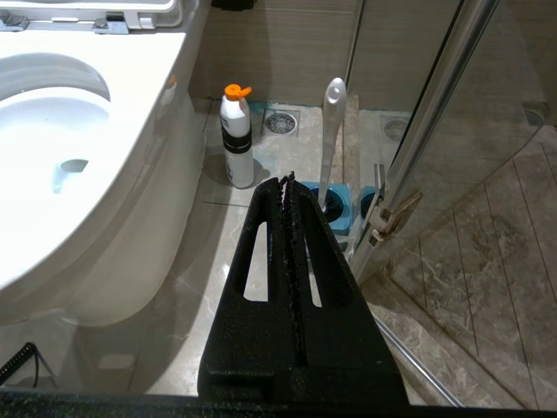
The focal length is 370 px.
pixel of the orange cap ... (233, 92)
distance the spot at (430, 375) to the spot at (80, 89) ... 760 mm
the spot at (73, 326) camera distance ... 726 mm
